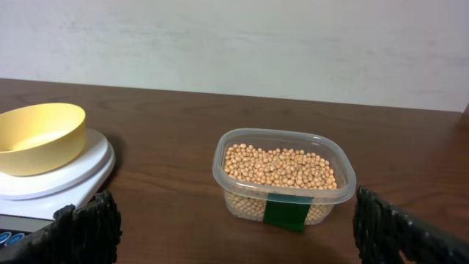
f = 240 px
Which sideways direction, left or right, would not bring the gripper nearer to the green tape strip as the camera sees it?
left
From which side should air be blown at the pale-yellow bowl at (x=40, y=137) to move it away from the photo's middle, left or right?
right
